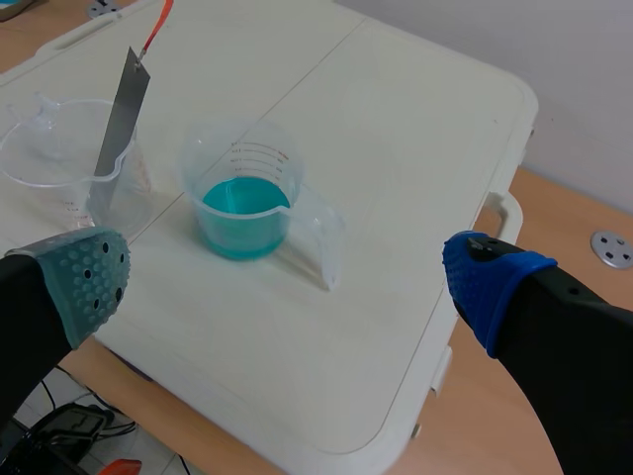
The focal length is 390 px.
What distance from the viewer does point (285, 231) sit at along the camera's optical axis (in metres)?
0.33

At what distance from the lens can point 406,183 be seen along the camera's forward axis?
42.1cm

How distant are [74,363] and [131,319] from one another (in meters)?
0.27

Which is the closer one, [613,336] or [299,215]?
[613,336]

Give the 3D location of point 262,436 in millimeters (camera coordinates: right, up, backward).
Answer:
(-43, -145, -276)

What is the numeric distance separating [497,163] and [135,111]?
15.11 inches

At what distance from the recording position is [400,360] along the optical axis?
0.32m

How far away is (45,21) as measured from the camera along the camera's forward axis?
0.82 meters

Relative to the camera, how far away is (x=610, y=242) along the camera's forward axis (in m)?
0.70

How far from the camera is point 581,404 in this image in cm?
7.1

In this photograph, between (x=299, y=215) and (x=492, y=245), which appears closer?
(x=492, y=245)

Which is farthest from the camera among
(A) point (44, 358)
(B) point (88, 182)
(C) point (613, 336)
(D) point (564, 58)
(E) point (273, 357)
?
(D) point (564, 58)

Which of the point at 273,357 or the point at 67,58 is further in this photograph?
the point at 67,58

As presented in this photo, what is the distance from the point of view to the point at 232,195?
357 millimetres

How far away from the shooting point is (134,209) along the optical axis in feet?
1.11

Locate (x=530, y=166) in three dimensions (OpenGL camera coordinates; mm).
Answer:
(415, 136, -764)

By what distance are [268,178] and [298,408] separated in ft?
0.63

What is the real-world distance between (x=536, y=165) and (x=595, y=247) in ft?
0.61

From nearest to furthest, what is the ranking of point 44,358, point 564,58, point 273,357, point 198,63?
point 44,358
point 273,357
point 198,63
point 564,58

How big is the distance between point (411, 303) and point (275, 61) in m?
0.35

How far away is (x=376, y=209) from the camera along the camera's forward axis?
0.40 meters

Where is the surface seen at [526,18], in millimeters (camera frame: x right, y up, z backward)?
(312, 330, -581)

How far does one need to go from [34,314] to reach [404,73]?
0.53 meters
